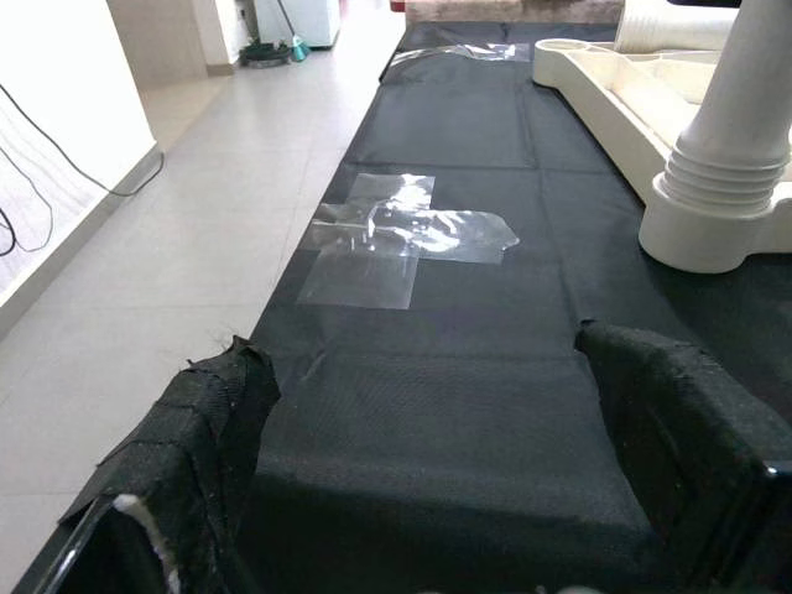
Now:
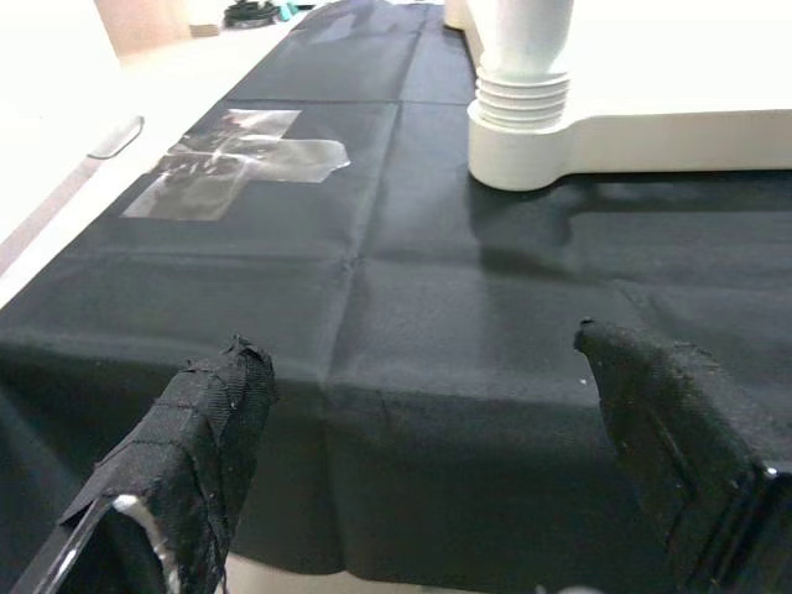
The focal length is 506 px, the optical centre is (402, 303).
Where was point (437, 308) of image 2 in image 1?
hidden
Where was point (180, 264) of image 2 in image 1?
[391, 361]
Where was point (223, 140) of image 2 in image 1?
[369, 210]
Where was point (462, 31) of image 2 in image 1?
[556, 89]
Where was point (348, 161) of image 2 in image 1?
[517, 238]
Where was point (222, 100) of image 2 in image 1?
[344, 162]
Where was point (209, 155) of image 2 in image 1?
[362, 228]
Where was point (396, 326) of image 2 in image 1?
hidden
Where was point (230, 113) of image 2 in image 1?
[363, 178]
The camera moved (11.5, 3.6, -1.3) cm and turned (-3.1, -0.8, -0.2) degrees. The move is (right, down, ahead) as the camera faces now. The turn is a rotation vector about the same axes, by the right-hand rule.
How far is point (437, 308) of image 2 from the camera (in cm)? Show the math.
Same point in image 1: hidden, so can't triangulate
Depth ≈ 23.2 cm
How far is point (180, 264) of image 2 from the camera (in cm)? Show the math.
Same point in image 1: (391, 361)
Lens distortion: small
Corrected for the turn = (391, 361) rotated by (3.1, 0.8, 0.2) degrees = (398, 333)
Disparity in x = 398 − 180 = 218 px
Pixels from centre = 398 − 402 = -4 px
Depth = (focal length × move right − pixels from centre × move ahead) ÷ disparity = (506 × 11.5 − (-4) × (-1.3)) ÷ 218 = (5819 − 5.2) ÷ 218 = 5813.8 ÷ 218 = 26.7 cm
